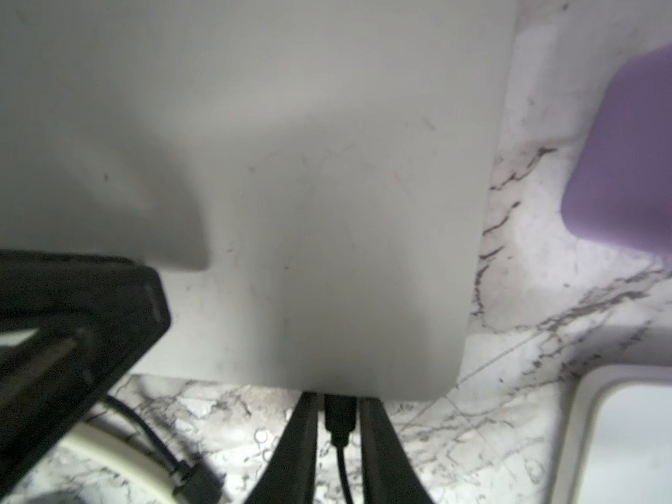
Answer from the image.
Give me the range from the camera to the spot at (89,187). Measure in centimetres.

about 7.8 cm

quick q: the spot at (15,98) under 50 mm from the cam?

no

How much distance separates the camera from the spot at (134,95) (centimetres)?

about 7.3 cm

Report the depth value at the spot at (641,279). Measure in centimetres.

about 8.6 cm

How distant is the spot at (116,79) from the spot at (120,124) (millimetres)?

about 10 mm

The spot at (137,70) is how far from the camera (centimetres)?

about 7.3 cm

